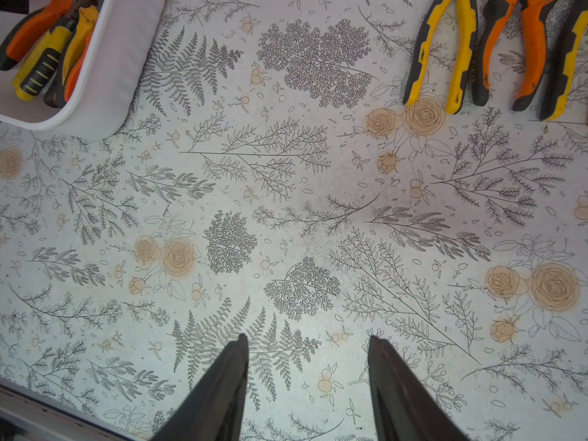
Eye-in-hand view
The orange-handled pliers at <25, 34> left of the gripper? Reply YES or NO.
YES
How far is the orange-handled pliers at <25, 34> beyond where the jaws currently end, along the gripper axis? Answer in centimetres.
Estimated 25.5 centimetres.
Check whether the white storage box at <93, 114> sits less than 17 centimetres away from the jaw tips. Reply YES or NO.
NO
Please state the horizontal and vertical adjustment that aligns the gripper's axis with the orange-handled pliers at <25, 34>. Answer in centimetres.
It's 30.5 centimetres left and 13.2 centimetres up.
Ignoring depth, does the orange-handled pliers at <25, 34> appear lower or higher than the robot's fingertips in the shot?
The orange-handled pliers at <25, 34> is higher in the shot.
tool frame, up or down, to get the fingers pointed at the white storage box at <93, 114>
Shift up.
